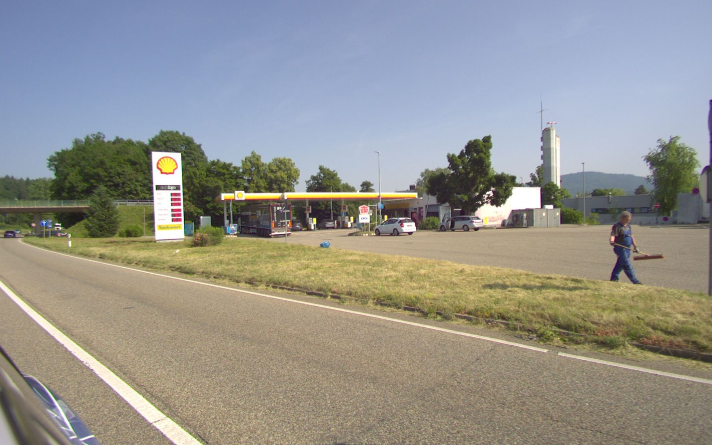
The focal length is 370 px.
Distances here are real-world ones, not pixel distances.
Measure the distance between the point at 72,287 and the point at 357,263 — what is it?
726 centimetres

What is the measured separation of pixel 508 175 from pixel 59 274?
36.9 m

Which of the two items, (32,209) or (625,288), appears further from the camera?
(32,209)

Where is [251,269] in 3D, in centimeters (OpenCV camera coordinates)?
(-276, 131, 1035)

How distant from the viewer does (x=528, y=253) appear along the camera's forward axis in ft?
47.4

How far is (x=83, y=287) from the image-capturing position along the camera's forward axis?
8863 millimetres

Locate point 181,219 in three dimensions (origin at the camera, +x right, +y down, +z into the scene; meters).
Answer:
(-13.43, -0.13, 29.49)

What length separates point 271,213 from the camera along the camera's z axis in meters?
42.8

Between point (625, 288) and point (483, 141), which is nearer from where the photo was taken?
point (625, 288)

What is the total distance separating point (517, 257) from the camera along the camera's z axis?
527 inches

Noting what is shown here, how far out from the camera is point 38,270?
12417 mm

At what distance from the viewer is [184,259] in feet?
45.4

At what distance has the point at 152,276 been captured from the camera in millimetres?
11123

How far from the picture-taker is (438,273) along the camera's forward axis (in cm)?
841

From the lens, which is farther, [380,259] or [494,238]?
[494,238]

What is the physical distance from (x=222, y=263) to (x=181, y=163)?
20.8 metres

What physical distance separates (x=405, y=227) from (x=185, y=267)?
2132cm

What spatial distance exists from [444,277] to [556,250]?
9746 millimetres

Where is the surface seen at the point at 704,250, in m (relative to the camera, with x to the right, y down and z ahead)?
(12.99, 1.04, 13.59)

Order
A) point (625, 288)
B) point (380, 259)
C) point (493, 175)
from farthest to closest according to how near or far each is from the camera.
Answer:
point (493, 175)
point (380, 259)
point (625, 288)

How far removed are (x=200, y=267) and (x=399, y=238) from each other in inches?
690

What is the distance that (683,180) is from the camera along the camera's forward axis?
204ft

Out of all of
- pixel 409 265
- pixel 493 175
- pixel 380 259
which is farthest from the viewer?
pixel 493 175
